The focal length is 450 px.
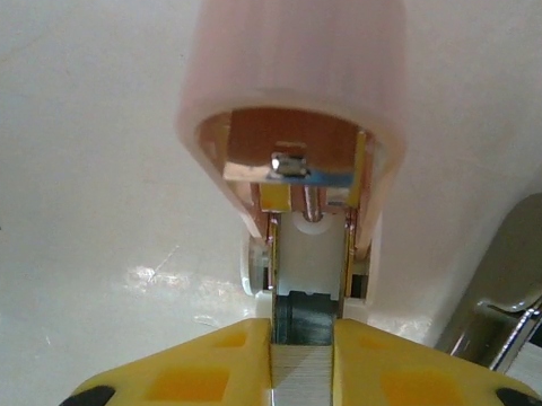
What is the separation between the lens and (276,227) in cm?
8.5

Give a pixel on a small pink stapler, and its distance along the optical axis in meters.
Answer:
[294,59], 0.039 meters

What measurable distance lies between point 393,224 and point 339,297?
0.088 ft

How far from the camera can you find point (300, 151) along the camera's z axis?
0.056 metres

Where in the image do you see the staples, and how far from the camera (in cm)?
(302, 390), 9.2 cm

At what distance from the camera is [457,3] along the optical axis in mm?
91

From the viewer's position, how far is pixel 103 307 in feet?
0.411

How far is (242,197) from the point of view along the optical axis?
0.070 metres

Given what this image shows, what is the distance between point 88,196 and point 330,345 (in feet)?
0.235

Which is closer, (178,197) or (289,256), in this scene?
(289,256)

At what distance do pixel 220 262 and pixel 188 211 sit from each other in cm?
1.6

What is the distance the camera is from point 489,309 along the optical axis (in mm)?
97

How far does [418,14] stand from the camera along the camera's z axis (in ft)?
0.305

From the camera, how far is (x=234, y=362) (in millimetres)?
73

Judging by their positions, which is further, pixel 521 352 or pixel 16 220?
pixel 16 220

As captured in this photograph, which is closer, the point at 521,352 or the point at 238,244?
the point at 521,352

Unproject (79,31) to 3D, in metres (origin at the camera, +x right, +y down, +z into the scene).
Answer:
(-0.046, -0.041, 0.107)

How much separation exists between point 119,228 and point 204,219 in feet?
0.077

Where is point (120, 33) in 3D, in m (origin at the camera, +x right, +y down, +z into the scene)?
(-0.036, -0.040, 0.105)
